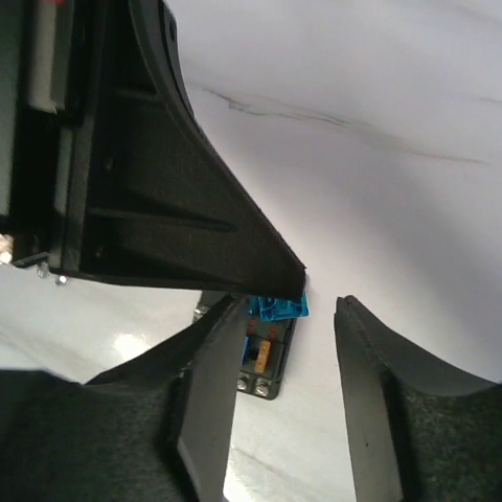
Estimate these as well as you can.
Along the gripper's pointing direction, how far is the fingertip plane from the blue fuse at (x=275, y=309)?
51 mm

